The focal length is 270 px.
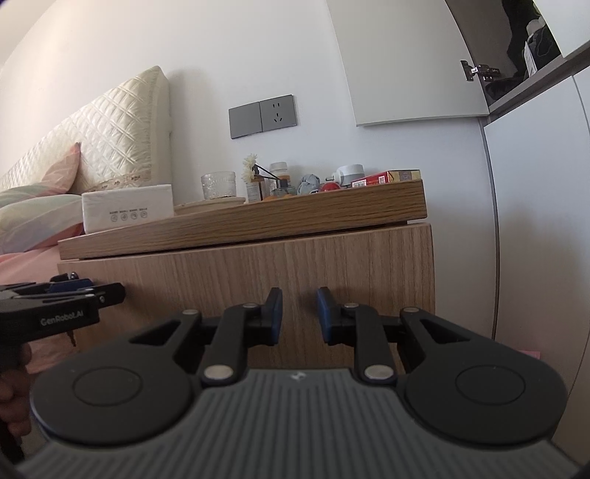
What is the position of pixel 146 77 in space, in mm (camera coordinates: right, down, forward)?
(-426, -417, 591)

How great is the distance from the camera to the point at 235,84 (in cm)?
63.9

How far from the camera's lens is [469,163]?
1.808 ft

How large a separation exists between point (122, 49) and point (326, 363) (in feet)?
3.758

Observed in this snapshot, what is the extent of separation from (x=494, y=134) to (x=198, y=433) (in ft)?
2.255

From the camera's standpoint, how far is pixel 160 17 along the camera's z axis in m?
0.660

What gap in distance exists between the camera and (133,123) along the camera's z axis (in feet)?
1.867

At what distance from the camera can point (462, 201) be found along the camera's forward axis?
1.849ft

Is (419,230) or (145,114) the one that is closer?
(419,230)

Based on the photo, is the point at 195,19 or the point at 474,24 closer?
the point at 474,24

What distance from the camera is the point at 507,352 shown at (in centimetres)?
5.3

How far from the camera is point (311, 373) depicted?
57 mm

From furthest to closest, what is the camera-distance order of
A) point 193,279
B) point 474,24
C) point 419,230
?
point 474,24 > point 193,279 > point 419,230

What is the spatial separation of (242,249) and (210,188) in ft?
1.312

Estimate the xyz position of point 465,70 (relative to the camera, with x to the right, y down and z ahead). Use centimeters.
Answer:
(40.6, -38.7, 49.8)

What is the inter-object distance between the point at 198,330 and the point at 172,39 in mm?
941

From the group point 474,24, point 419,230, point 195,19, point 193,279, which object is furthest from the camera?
point 195,19

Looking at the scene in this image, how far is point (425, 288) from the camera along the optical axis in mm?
158

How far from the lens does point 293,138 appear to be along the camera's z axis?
625 millimetres

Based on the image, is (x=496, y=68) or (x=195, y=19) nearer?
(x=496, y=68)

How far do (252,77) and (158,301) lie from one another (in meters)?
0.623

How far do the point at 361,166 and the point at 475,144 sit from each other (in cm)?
30.4

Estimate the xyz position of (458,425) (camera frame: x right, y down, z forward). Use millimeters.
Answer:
(30, 37, 35)
